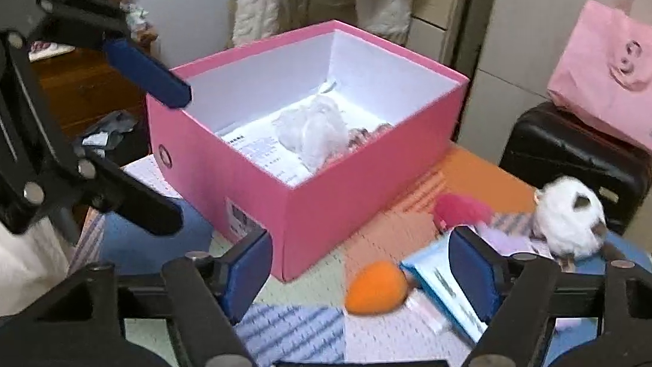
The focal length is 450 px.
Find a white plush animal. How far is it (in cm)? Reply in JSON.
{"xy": [570, 212], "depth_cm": 40.5}
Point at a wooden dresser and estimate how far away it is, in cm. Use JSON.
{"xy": [79, 81], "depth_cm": 105.5}
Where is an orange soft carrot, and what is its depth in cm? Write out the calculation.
Pixel: (375, 284)
Opposite edges: (350, 315), (401, 269)
Apparent size = sqrt((401 - 350)^2 + (315 - 269)^2) = 69 px
True size ≈ 5.6 cm
Distance from the camera = focal length * true size / apparent size = 450 * 5.6 / 69 = 36.5 cm
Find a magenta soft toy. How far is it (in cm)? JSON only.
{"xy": [457, 207], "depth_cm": 42.5}
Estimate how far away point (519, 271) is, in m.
0.10
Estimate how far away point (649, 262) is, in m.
0.44
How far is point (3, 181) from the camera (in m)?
0.10
